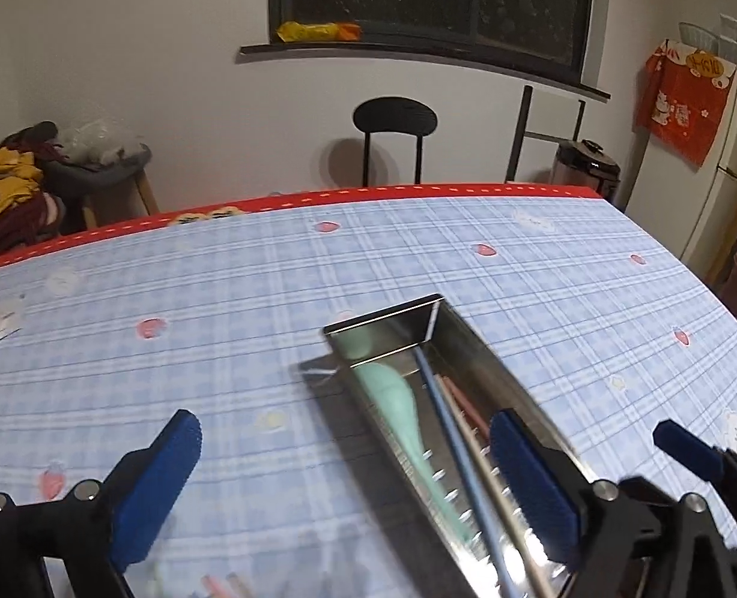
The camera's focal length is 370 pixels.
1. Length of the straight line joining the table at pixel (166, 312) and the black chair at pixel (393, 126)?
90.3 cm.
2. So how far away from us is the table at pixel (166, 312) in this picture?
29.9 cm.
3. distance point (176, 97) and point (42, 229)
60.6 cm.
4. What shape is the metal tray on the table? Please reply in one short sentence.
It is a long, narrow rectangle.
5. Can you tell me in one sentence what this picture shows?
A robot's gripper fingers reach over a table with a blue checked cloth, where a metal tray holds a light green spoon and some thin sticks, with chairs and a window behind.
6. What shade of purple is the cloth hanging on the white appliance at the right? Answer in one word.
Red
